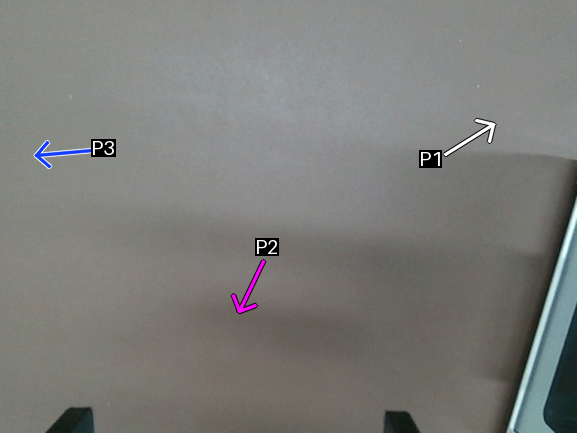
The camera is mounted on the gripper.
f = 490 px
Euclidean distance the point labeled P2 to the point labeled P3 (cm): 27
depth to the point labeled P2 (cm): 54
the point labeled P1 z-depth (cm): 52
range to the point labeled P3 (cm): 51
